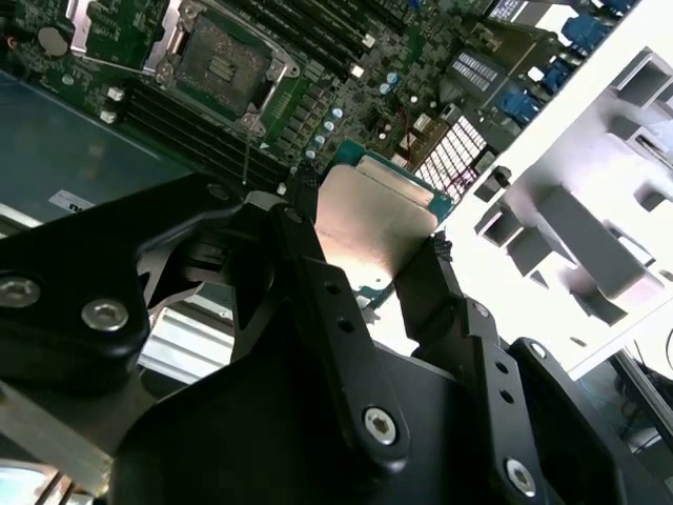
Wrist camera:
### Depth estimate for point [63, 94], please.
33.0 cm

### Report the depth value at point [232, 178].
36.7 cm

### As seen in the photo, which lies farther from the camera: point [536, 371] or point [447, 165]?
point [447, 165]

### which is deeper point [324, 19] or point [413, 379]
point [324, 19]

